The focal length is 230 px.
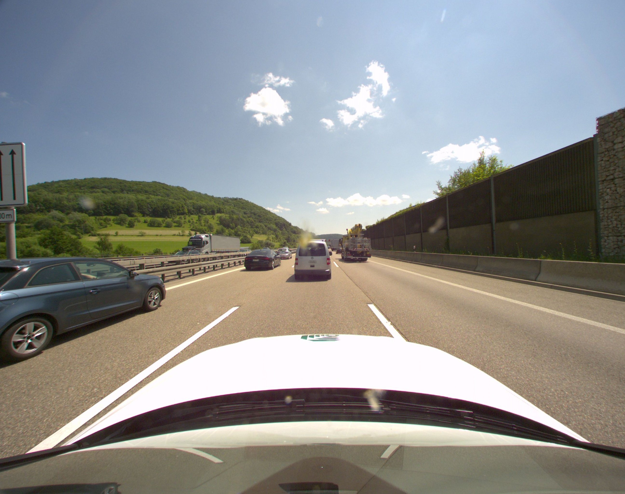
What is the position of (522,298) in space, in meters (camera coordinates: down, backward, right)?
(1.45, -6.49, 5.69)

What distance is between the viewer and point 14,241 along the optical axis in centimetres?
4987

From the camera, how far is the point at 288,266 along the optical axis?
19.0 metres

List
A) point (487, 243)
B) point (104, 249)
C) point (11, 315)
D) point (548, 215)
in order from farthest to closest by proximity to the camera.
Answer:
point (104, 249) > point (487, 243) > point (548, 215) > point (11, 315)

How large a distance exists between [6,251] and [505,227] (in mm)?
80880

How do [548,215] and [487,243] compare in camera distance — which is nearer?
[548,215]

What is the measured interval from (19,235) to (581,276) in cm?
8989

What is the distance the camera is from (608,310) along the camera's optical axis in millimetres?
5281

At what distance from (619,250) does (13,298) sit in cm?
1561

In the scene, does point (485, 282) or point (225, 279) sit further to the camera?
point (225, 279)

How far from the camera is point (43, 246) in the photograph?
5179 cm

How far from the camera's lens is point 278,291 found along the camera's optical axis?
809 centimetres

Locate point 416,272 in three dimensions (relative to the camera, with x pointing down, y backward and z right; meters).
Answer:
(1.51, -13.48, 5.73)

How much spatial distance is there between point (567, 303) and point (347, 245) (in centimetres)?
1910

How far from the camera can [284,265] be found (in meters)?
19.7

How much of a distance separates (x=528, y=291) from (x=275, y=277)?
9.99 meters

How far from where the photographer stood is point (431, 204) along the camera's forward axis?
21.6 metres

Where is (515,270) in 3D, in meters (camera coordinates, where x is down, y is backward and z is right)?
(1.05, -10.07, 8.56)

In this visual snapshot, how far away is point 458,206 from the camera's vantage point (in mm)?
17311

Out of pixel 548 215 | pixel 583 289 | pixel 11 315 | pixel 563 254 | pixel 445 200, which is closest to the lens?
pixel 11 315

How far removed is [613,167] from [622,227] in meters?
2.12

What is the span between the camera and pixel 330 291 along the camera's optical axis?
7.83 m

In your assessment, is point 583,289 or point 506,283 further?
point 506,283
